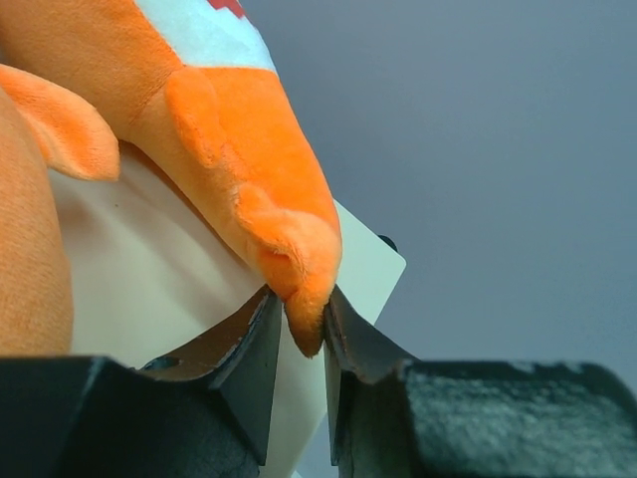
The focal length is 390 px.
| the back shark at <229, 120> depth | 0.135 m |
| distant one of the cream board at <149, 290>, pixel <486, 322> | Pixel <486, 322> |
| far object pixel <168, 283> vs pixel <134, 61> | Pixel <168, 283> |
